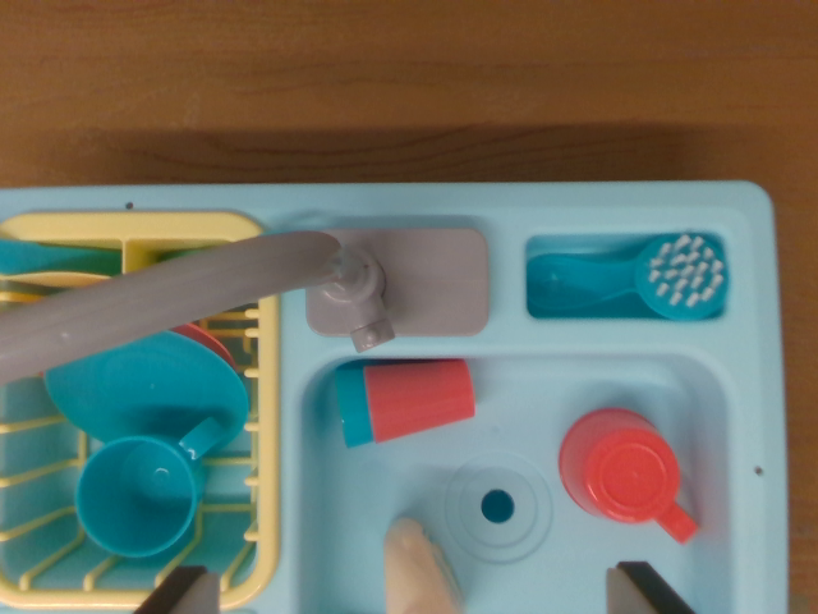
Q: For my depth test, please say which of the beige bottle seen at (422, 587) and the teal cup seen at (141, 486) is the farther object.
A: the teal cup
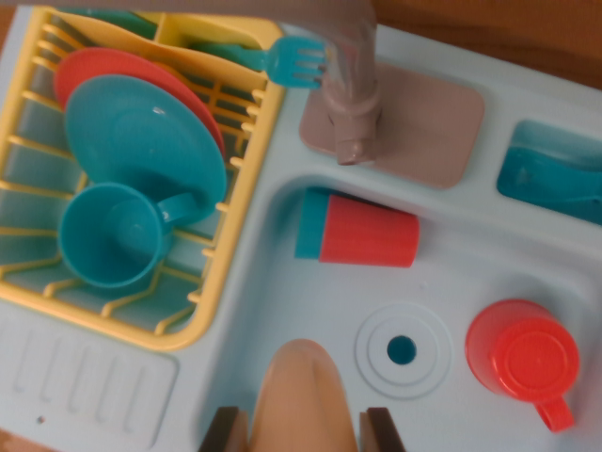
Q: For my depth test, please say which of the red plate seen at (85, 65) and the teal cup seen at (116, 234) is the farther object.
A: the teal cup
